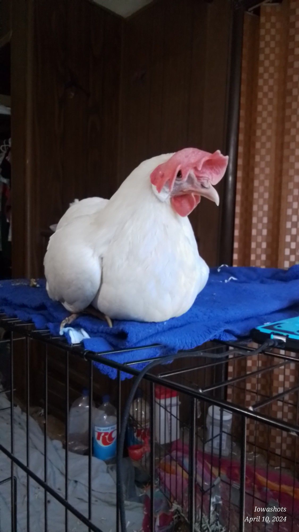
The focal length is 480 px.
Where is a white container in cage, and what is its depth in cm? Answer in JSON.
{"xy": [166, 415], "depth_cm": 192.8}
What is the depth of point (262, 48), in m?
1.860
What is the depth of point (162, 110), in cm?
228.7
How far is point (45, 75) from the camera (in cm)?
234.1
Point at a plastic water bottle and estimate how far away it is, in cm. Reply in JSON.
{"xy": [105, 431], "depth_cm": 215.1}
